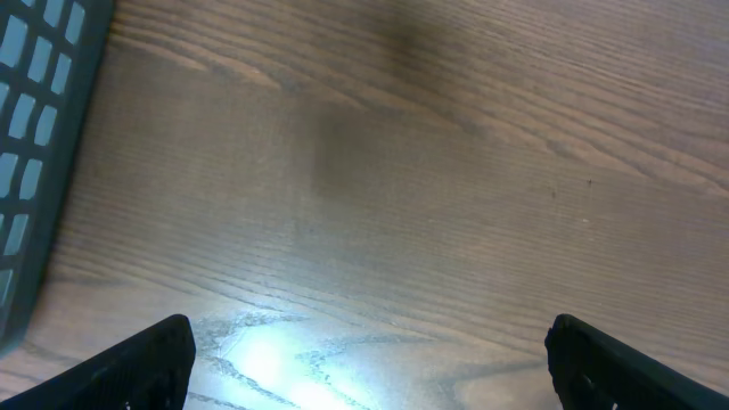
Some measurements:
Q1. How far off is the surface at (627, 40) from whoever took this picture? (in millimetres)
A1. Depth: 352 millimetres.

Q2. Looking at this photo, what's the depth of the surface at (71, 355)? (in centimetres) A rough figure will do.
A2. Looks like 28 centimetres.

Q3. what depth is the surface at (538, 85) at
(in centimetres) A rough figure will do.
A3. Roughly 34 centimetres from the viewpoint.

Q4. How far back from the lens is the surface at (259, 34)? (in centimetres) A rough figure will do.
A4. It's roughly 31 centimetres from the lens.

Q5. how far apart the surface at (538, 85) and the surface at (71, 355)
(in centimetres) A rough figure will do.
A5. That's roughly 45 centimetres.

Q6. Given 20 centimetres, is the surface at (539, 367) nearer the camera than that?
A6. no

